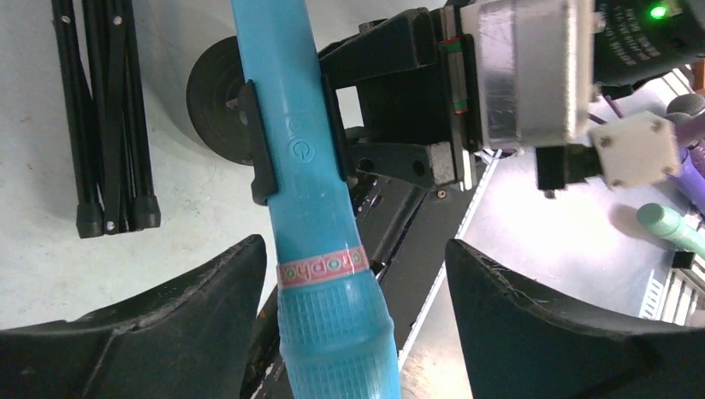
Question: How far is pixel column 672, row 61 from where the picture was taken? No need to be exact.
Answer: About 15 cm from the camera.

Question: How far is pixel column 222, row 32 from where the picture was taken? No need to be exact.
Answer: About 36 cm from the camera.

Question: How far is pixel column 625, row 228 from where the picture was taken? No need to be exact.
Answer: About 55 cm from the camera.

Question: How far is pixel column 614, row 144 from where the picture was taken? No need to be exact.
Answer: About 11 cm from the camera.

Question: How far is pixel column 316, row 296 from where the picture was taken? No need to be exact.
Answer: About 13 cm from the camera.

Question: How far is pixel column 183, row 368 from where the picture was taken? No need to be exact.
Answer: About 8 cm from the camera.

